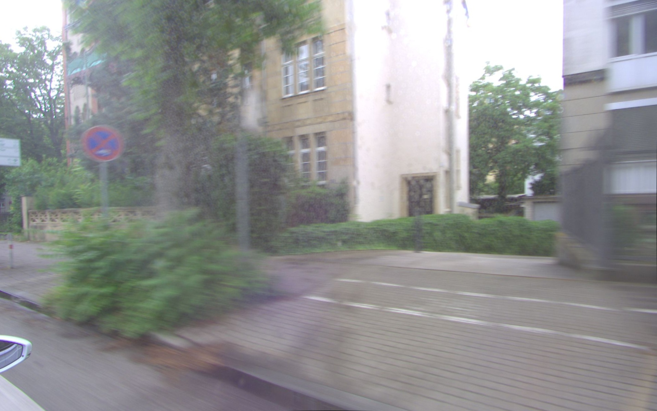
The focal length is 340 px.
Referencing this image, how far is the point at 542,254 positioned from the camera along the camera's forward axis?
55.8ft

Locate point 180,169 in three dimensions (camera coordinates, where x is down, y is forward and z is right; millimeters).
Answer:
(-668, 5453, -2409)

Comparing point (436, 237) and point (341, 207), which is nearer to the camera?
point (436, 237)

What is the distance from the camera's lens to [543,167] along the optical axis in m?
25.5

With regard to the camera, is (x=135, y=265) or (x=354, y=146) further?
(x=354, y=146)

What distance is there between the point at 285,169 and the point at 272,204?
0.95 meters

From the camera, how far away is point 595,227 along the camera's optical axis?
568cm

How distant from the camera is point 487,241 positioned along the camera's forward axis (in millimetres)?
14429

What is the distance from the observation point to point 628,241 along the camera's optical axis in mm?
5849

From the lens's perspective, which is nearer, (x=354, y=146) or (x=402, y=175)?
(x=354, y=146)

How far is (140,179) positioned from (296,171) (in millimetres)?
6759

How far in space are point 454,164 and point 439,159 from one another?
2.57 m

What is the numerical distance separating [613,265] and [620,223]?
26.6 inches

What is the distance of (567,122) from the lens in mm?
10562

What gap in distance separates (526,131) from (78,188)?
28.3 metres

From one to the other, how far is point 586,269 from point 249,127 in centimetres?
637

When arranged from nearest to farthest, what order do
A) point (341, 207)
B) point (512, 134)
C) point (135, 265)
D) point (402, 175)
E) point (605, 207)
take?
point (135, 265) → point (605, 207) → point (341, 207) → point (402, 175) → point (512, 134)

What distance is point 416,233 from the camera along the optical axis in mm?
10371

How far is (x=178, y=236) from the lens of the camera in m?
4.69

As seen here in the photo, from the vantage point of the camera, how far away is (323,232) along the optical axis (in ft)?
33.2

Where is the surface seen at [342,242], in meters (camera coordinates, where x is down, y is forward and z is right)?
(0.91, 10.38, 0.42)

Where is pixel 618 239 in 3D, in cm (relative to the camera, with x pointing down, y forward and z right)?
(49, 615, 530)

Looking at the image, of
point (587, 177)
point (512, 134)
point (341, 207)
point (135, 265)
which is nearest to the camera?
point (135, 265)
